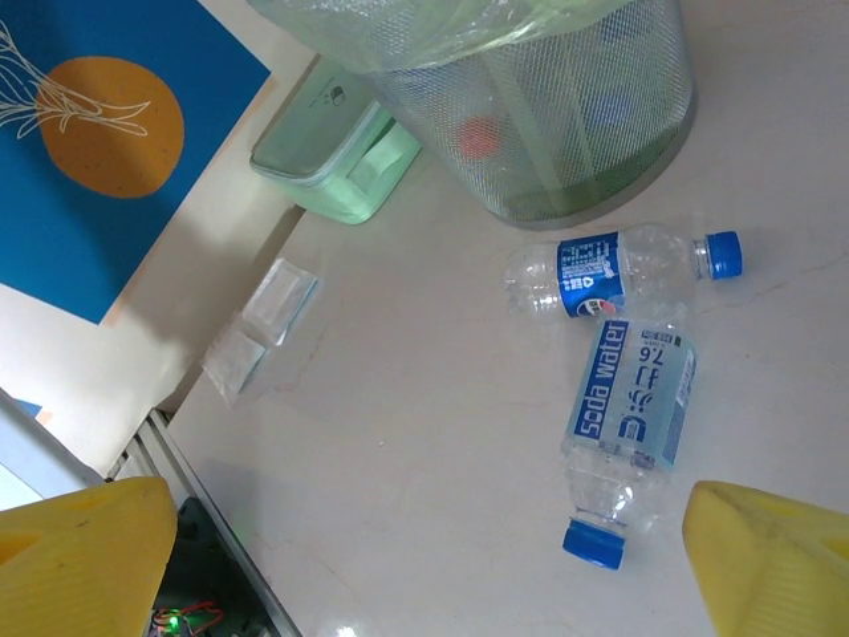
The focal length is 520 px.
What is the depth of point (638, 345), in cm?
30.9
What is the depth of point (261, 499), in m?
0.528
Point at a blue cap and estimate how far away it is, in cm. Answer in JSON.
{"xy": [588, 543], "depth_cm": 29.1}
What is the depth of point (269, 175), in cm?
67.2
